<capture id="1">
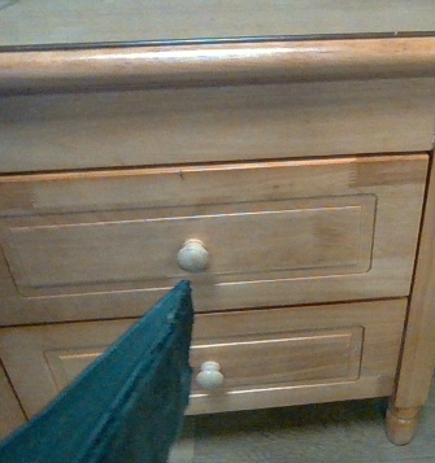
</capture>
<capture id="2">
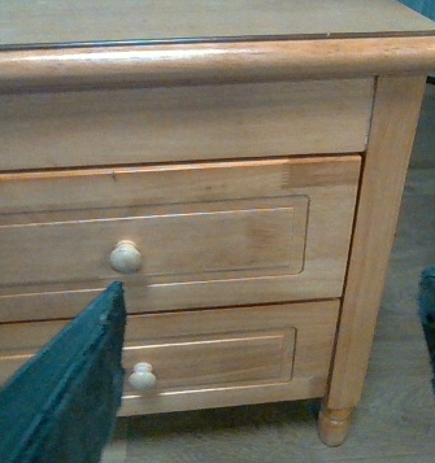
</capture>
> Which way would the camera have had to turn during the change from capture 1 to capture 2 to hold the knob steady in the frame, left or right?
left
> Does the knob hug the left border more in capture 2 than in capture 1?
yes
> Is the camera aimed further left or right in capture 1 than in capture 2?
left
